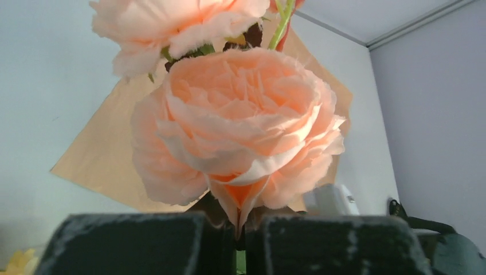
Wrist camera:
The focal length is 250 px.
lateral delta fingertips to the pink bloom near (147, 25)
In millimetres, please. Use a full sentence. The sideways correction needed to align the end effector with the pink bloom near (147, 25) is 37 millimetres left.
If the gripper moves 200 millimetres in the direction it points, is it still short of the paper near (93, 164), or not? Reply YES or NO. NO
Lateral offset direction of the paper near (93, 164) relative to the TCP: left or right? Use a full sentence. The side of the gripper that the paper near (93, 164) is on is the left.
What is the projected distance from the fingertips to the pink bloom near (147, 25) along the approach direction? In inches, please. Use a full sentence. For the fingertips to be even with the pink bloom near (147, 25), the arm must advance 0.6 inches.
